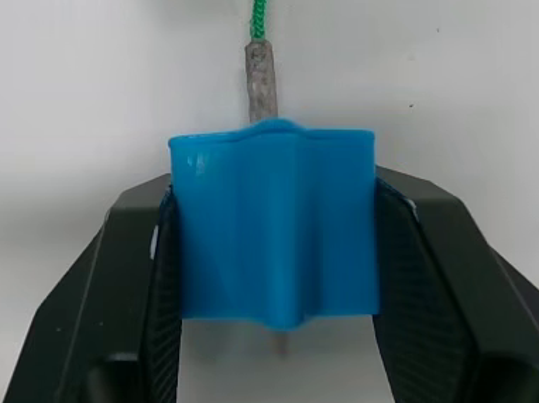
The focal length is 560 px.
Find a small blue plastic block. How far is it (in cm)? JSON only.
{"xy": [274, 193], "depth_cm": 7.9}
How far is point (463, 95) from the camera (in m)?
0.104
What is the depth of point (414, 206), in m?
0.074
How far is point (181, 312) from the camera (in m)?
0.083
